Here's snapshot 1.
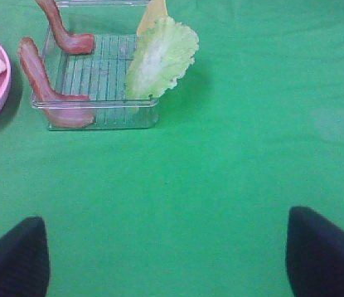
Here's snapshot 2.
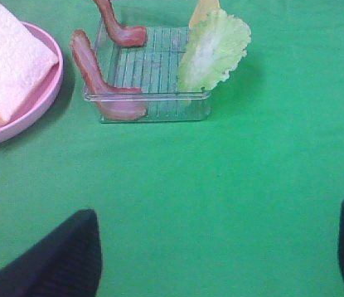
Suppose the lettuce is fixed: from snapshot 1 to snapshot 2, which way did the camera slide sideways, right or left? left
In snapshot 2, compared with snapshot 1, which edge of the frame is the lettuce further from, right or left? left
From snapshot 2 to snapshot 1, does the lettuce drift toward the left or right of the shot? left
